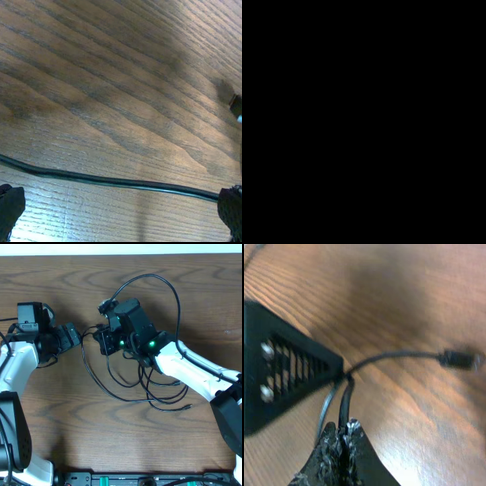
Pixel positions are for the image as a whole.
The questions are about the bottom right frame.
what's the side-to-side gap from the fingers to the small plug seen at x=458, y=359
A rough figure will do.
About 11 cm to the right.
How far should I advance the hand so its fingertips are level with the small plug seen at x=458, y=359? A rough figure will do.
11 cm from the fingertips.
